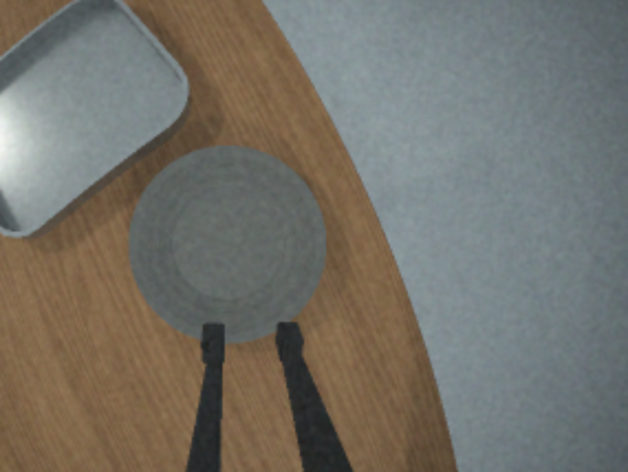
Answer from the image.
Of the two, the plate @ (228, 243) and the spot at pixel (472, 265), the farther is the spot at pixel (472, 265).
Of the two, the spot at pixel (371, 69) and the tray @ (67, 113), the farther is the spot at pixel (371, 69).
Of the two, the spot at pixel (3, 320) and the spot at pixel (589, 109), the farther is the spot at pixel (589, 109).
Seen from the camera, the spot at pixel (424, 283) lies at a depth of 1.4 meters.
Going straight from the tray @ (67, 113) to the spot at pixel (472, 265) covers 1.4 meters.
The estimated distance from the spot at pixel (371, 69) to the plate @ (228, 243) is 1.3 meters.
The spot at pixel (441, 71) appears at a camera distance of 1.4 meters.
